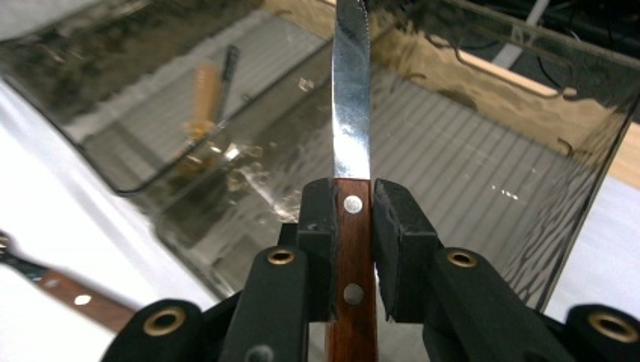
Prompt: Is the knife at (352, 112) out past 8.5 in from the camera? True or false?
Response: False.

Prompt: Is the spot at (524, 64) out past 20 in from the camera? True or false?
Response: False.

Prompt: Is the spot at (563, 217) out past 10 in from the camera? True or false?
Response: False.

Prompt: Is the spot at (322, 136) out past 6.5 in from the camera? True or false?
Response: True.

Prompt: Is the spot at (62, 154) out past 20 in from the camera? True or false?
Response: False.

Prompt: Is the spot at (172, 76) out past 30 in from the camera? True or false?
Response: False.

